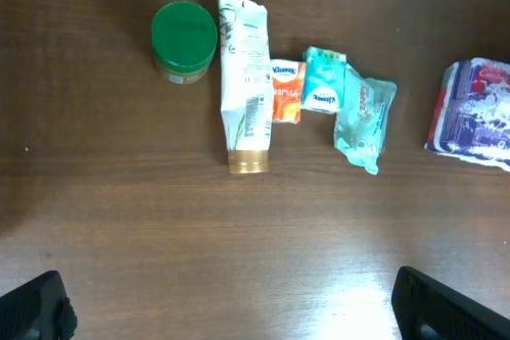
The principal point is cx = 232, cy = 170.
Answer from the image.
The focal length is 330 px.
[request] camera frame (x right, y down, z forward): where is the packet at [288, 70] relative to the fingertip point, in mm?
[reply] (70, -156, 312)
